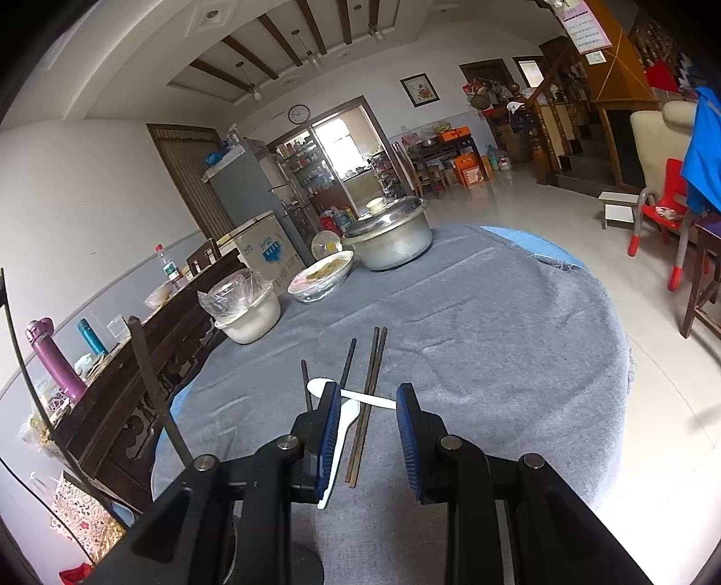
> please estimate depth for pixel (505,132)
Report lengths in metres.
~3.468 metres
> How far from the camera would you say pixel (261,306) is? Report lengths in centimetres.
~60.8 centimetres
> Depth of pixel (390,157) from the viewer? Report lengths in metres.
~4.112 metres
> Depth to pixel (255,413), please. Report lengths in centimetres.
~38.9 centimetres
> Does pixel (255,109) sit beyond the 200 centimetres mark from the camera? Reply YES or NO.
YES
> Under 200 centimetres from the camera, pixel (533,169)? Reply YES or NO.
NO
